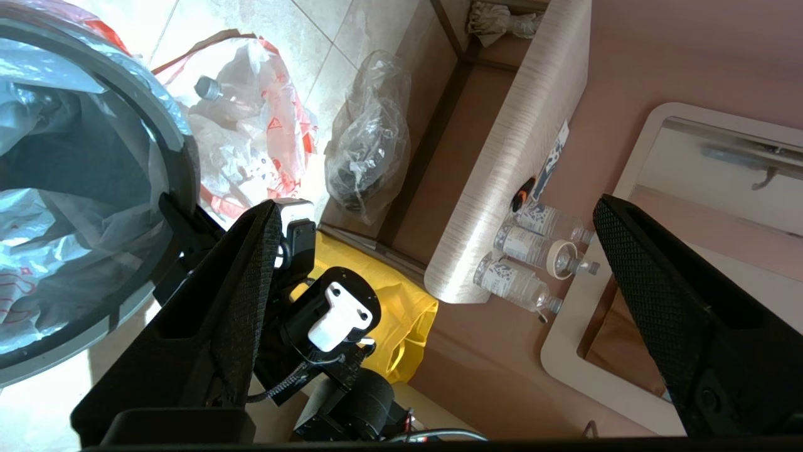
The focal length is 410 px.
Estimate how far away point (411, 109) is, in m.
1.118
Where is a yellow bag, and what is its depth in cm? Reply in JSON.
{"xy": [399, 333], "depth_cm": 83.8}
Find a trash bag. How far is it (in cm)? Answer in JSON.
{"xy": [366, 162], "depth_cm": 85.1}
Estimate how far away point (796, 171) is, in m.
0.889
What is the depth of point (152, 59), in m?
0.546
